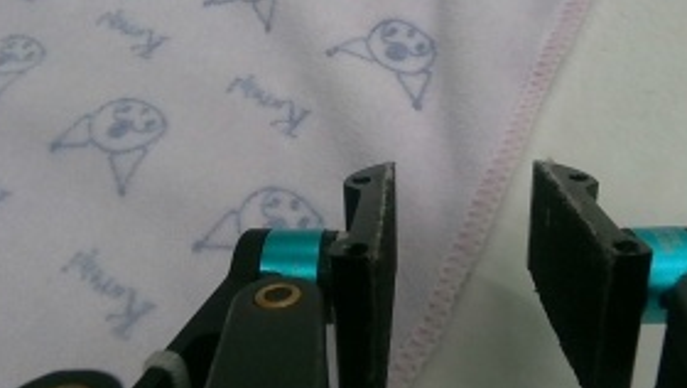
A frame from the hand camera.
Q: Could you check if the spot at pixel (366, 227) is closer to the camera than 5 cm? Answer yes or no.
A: no
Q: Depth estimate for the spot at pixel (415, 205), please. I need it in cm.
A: 11.7 cm
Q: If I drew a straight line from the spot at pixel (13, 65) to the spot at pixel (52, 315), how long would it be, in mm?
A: 92 mm
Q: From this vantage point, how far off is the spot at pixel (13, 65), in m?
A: 0.171 m
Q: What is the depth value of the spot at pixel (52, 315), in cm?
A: 11.6 cm
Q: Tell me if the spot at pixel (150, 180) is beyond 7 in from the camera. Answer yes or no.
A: no
